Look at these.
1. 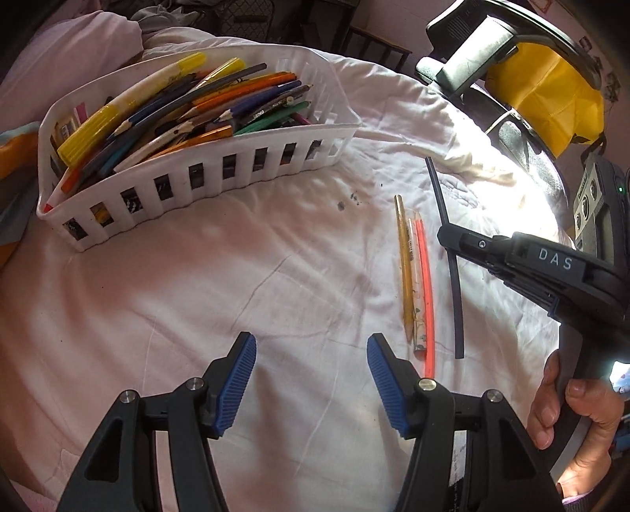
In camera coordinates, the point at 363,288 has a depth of 17.8 cm.
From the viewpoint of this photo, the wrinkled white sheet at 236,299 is 14.3 cm away.
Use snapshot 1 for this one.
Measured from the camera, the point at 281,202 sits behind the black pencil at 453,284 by 2.9 cm.
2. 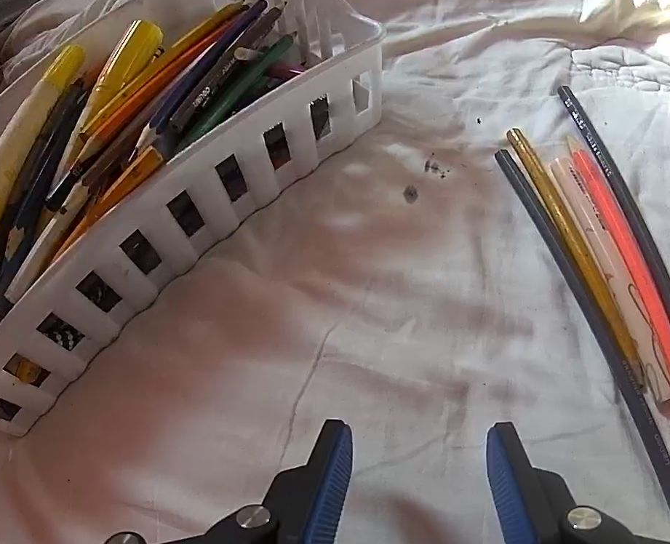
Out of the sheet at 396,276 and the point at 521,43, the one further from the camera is the point at 521,43.
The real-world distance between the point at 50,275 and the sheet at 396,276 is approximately 13.6 cm.
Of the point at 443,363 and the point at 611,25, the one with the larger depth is the point at 611,25.
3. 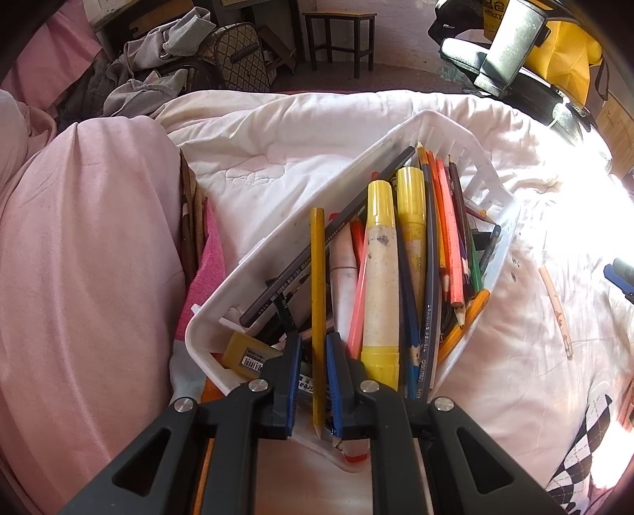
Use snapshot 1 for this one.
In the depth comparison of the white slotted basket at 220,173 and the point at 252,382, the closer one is the point at 252,382.
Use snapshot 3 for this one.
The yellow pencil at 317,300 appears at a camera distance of 11.7 cm.
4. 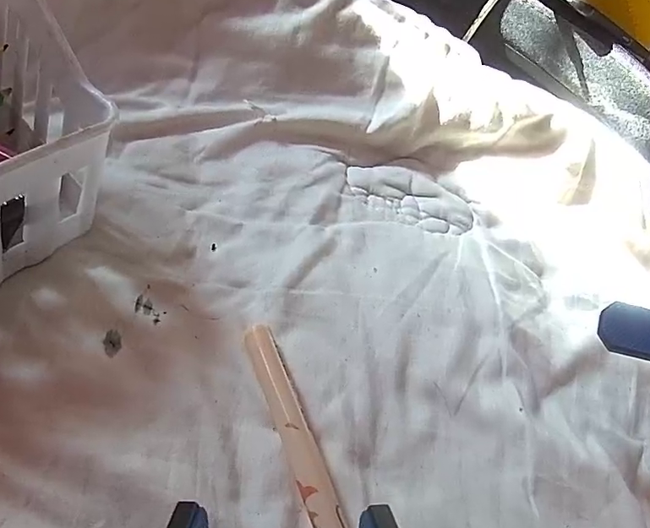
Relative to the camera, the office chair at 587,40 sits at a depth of 30.2 cm.
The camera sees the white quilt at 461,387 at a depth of 19.6 cm.
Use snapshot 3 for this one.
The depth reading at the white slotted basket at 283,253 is 14.0 cm.
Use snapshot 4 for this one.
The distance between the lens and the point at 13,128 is 19.9 cm.
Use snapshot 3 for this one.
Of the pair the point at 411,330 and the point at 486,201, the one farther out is the point at 486,201.
